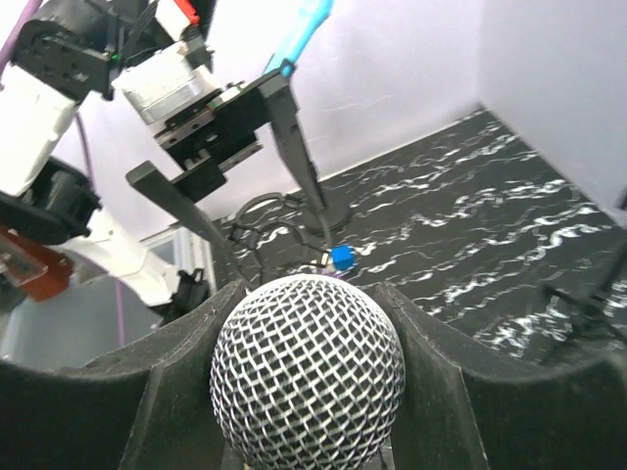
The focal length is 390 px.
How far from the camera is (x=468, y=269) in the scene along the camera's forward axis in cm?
68.9

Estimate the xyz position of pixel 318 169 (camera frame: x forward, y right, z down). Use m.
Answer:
(0.936, 0.012, -0.168)

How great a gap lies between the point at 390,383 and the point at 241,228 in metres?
0.824

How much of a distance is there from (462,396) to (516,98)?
35.63 inches

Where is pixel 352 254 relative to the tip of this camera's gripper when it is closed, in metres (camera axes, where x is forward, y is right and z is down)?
(0.598, 0.076, 0.010)

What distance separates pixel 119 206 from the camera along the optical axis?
0.890 meters

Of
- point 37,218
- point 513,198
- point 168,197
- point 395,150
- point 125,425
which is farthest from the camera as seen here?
point 395,150

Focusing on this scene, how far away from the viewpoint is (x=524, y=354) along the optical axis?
58.0 centimetres

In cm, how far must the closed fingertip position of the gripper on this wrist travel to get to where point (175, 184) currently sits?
21.7

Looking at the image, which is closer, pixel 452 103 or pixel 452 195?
pixel 452 195

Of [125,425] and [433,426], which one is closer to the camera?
[125,425]

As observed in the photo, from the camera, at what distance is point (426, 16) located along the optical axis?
767mm

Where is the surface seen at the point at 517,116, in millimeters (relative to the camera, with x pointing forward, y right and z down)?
(826, 442, -267)

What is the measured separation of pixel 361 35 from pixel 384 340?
2.603 ft

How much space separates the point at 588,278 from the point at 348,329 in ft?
2.261

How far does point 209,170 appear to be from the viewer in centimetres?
33.3

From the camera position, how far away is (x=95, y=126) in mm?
743

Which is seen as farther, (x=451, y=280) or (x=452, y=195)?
(x=452, y=195)

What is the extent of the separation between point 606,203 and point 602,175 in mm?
52

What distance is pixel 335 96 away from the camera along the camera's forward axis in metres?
0.842

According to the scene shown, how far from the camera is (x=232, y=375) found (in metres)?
0.090

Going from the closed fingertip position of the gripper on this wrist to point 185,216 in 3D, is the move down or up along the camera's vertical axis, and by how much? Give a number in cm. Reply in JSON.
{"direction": "up", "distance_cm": 3.8}

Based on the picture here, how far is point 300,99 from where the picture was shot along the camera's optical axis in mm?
821

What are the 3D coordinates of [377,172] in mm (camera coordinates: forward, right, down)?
(896, 148, -154)

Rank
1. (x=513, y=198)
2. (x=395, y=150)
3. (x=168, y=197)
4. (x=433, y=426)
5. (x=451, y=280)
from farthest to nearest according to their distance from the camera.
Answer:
(x=395, y=150) > (x=513, y=198) > (x=451, y=280) > (x=168, y=197) > (x=433, y=426)

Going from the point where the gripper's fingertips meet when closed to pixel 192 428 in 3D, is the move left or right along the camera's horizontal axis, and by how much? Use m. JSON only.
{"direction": "left", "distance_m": 0.025}

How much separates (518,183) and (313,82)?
1.534ft
